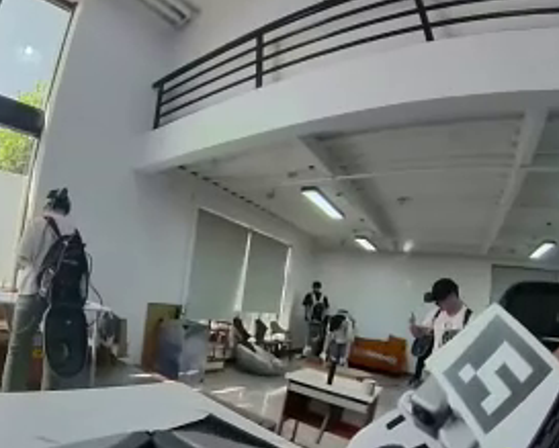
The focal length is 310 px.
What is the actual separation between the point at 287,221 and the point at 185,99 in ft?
11.517

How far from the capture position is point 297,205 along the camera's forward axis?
18.167 ft

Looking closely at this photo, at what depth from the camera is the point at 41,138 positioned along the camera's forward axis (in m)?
2.684

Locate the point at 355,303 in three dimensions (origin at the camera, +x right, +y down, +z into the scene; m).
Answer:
(1.555, 1.533, 6.385)

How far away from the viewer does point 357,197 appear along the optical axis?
4552 mm

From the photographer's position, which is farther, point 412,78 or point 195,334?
point 195,334

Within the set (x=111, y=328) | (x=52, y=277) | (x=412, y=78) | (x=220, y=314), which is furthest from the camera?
(x=220, y=314)

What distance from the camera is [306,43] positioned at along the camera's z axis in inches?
115.42

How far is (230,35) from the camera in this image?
359.8cm

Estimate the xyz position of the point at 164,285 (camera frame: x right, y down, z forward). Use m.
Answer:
(-1.531, 0.828, 3.992)

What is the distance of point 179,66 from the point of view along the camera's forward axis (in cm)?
401.0

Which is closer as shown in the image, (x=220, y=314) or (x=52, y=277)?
(x=52, y=277)

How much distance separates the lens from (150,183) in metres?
3.852

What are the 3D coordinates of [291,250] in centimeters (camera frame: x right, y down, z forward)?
(25.2, 51.9, 641.5)

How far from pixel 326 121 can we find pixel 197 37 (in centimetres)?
256.0

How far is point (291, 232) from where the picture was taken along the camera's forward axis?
22.057 ft

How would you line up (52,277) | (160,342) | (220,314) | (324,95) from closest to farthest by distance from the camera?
(52,277), (324,95), (160,342), (220,314)

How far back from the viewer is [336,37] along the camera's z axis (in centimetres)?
284.6

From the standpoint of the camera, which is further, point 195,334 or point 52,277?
point 195,334

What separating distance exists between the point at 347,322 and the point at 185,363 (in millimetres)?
2385

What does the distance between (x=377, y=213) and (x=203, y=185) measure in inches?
110.82

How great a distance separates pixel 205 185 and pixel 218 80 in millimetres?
1720

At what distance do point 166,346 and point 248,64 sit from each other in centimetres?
348.9
